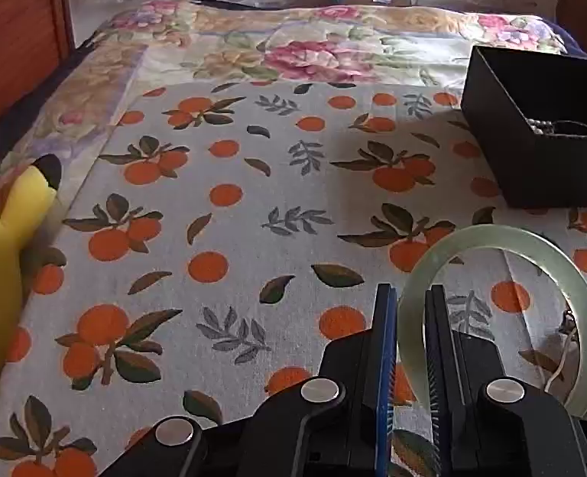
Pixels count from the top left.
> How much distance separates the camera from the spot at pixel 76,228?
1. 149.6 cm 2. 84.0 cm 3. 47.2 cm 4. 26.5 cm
4
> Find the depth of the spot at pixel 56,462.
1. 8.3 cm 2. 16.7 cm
2
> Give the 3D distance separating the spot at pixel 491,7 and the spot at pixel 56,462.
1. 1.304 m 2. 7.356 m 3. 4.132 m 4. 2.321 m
4
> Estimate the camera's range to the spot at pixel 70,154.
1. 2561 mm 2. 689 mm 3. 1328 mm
2
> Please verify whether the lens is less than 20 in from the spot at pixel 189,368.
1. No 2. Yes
2
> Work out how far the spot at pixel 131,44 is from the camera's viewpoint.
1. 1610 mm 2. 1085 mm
2
